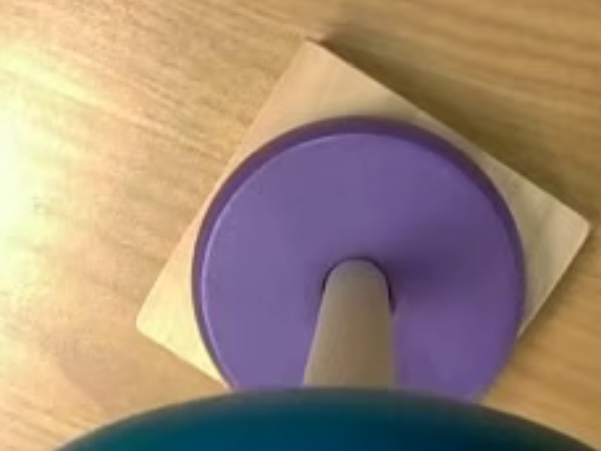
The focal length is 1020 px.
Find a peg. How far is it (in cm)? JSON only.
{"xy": [352, 326], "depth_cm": 17.9}
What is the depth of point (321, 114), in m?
0.244
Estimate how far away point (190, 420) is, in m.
0.069
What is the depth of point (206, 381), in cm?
28.0
